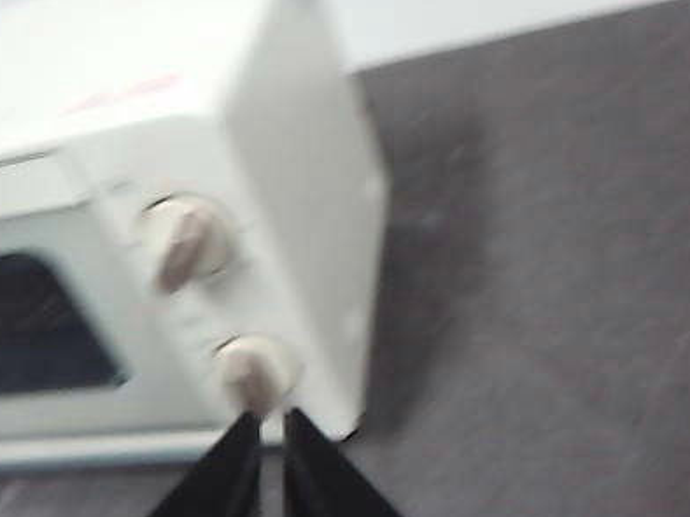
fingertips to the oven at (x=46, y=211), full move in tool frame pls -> 3.4 inches to the left, 1.1 inches down and 7.4 inches forward
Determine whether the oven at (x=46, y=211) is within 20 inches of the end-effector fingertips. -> Yep
